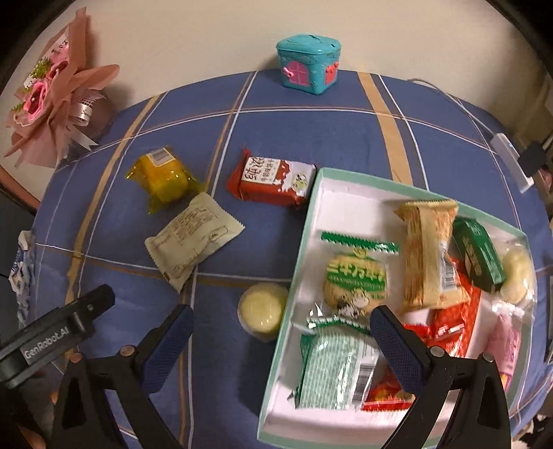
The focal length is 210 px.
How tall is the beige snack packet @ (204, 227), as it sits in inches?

Approx. 0.7in

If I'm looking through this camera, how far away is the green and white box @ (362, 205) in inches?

Approx. 7.4in

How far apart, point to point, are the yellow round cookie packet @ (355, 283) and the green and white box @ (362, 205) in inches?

Approx. 3.2in

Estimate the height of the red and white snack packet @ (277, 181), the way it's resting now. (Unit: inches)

Approx. 0.9in

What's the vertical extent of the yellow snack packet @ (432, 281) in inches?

Approx. 1.7in

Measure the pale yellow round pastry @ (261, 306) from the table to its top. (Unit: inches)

Approx. 1.3in

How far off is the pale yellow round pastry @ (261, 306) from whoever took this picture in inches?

Approx. 5.4in

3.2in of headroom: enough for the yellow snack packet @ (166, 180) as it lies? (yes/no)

Yes

